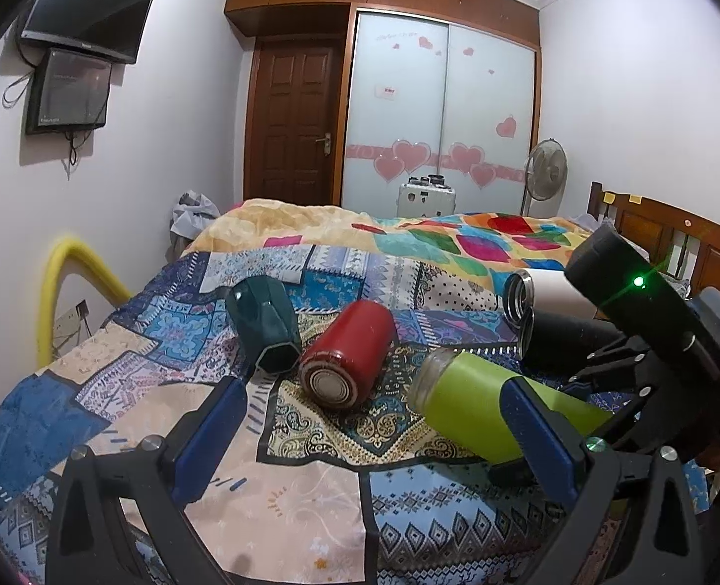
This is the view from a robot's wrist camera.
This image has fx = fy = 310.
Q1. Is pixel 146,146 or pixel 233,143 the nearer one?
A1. Pixel 146,146

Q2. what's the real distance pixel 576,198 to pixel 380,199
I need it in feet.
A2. 4.6 ft

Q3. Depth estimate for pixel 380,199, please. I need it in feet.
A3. 7.1 ft

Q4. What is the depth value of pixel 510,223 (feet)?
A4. 3.7 ft

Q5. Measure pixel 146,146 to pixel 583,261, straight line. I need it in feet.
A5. 5.8 ft

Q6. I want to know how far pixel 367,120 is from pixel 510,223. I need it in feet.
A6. 4.5 ft

